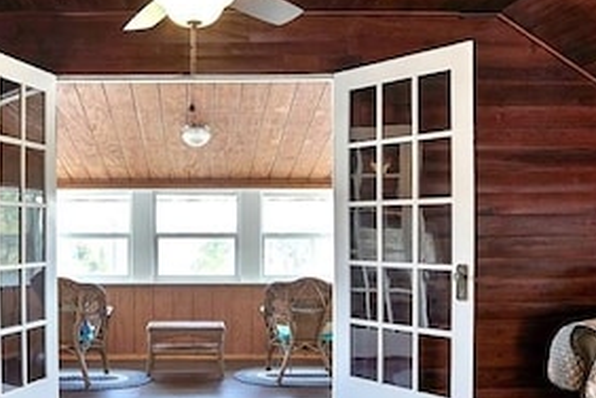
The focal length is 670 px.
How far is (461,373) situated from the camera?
3.62 m

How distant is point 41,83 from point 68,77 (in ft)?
0.70

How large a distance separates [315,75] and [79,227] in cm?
368

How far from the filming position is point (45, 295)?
12.6ft

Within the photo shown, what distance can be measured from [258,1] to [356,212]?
5.77ft

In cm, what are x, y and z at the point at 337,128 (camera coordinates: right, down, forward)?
(21, -43, 420)

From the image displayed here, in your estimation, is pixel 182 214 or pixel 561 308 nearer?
pixel 561 308

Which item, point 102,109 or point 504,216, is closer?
point 504,216

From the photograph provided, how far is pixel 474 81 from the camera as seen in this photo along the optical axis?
11.9 ft

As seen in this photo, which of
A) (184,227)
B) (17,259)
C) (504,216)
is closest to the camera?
(17,259)

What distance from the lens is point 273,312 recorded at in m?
5.43

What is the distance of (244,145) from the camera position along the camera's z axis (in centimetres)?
642

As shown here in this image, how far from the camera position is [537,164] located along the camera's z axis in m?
4.32

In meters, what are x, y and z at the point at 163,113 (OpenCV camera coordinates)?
(-1.22, -0.76, 5.90)

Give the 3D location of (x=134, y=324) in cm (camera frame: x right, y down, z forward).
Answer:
(-166, 127, 649)

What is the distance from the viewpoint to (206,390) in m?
4.92

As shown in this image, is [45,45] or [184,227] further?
[184,227]

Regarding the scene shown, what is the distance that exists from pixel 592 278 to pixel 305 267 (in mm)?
3262

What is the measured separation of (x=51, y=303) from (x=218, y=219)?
323 centimetres

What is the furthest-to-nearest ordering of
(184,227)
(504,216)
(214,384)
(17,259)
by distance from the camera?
(184,227) → (214,384) → (504,216) → (17,259)

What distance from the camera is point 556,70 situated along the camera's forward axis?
4.34 m

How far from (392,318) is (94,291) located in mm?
2301

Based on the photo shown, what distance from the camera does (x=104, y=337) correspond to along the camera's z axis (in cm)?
508
